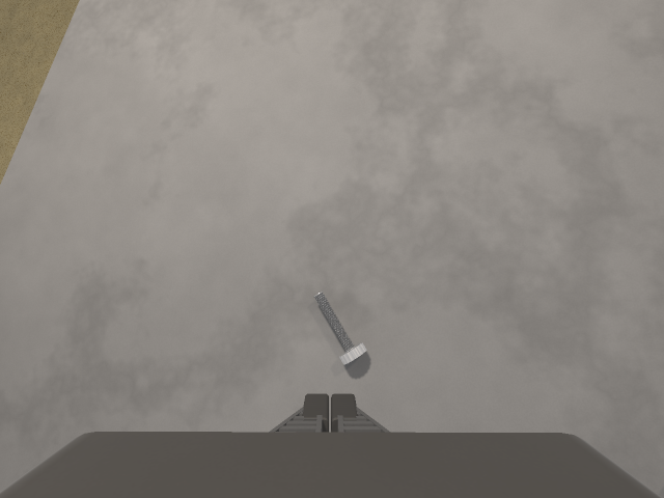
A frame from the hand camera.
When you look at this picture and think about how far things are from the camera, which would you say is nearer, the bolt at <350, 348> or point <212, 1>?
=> the bolt at <350, 348>
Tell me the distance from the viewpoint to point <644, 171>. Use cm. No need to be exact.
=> 16 centimetres
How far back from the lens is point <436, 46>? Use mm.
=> 192 millimetres
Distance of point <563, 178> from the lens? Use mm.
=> 167 millimetres
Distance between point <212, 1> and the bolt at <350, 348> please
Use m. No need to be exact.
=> 0.26 metres
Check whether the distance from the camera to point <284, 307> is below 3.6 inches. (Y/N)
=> N
